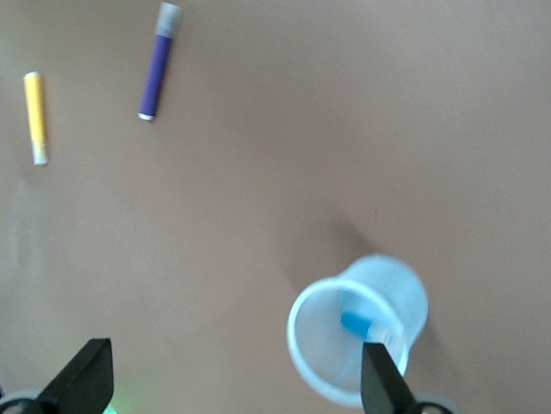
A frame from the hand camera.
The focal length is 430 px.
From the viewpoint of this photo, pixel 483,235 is 33.7 centimeters away.
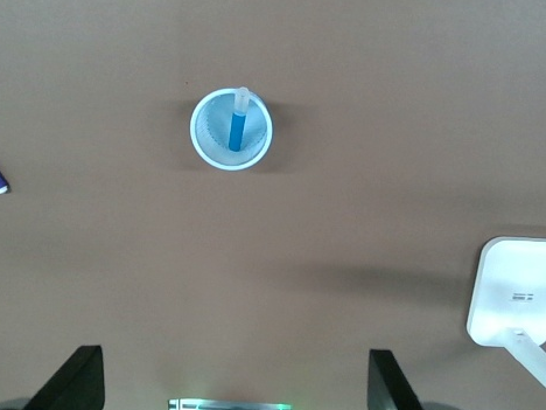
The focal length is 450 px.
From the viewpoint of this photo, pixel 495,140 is 59.5 centimeters away.
